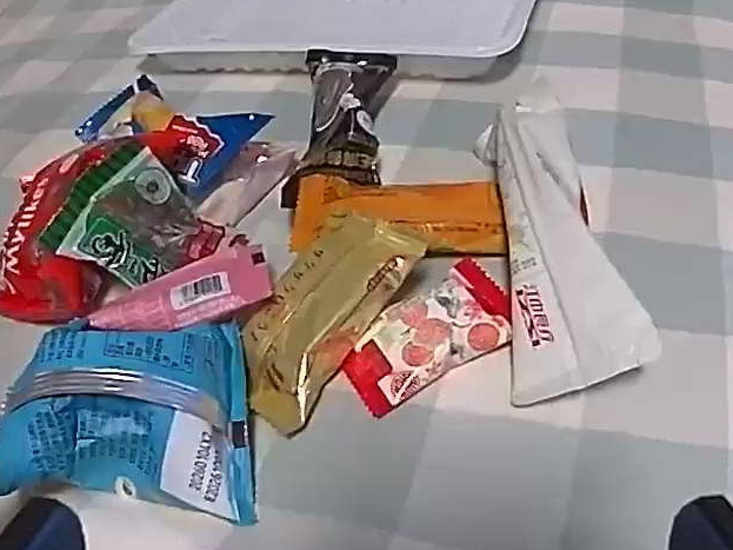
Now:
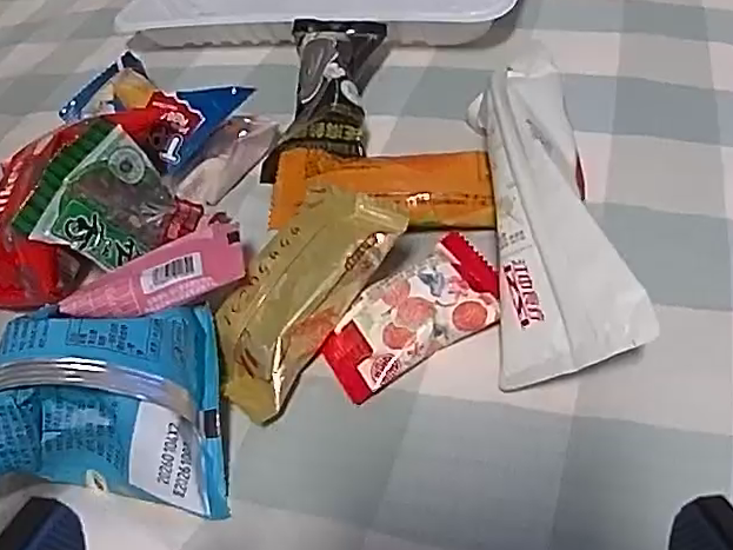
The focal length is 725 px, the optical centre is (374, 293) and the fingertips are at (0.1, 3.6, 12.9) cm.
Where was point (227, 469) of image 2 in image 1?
[254, 477]
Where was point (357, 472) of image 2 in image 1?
[379, 480]
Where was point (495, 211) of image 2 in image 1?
[507, 238]
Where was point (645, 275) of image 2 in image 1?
[647, 300]
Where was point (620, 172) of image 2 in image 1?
[621, 203]
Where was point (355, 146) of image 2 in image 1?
[371, 174]
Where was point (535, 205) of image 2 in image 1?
[545, 233]
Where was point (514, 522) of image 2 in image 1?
[528, 526]
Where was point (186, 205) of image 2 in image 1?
[208, 226]
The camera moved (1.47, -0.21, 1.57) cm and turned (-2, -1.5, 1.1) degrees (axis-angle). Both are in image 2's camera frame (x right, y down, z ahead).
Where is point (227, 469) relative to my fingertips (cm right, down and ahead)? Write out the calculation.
Match in image 1: (254, 477)
Lens distortion: small
Corrected for the turn = (254, 477) rotated by (2, 1.5, -1.1) degrees = (278, 452)
Parallax in x = 278 - 227 = 51 px
Pixels from centre = 278 - 374 = -96 px
Depth = (focal length * move right - pixels from centre * move ahead) / parallax = (725 * 1.47 - (-96) * 1.57) / 51 = (1065.75 - (-150.72)) / 51 = 1216.47 / 51 = 23.9 cm
Right of the camera: about -5.0 cm
Down from the camera: about 6.0 cm
Offset = (right, down, depth) - fingertips = (-5.0, 6.0, 23.9) - (0.1, 3.6, 12.9) = (-5.1, 2.4, 11.0) cm
Between the fingers? no
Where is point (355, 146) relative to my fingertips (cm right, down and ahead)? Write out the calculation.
Match in image 1: (371, 174)
Lens distortion: small
Corrected for the turn = (371, 174) rotated by (2, 1.5, -1.1) degrees = (387, 148)
Parallax in x = 387 - 355 = 32 px
Pixels from centre = 387 - 374 = 13 px
Depth = (focal length * move right - pixels from centre * move ahead) / parallax = (725 * 1.47 - 13 * 1.57) / 32 = (1065.75 - 20.41) / 32 = 1045.34 / 32 = 32.7 cm
Right of the camera = (x - centre x) * depth / focal length = (355 - 374) * 32.7 / 725 = -0.9 cm
Down from the camera = (y - centre y) * depth / focal length = (146 - 293) * 32.7 / 725 = -6.6 cm
Offset = (right, down, depth) - fingertips = (-0.9, -6.6, 32.7) - (0.1, 3.6, 12.9) = (-1.0, -10.2, 19.8) cm
Between the fingers? no
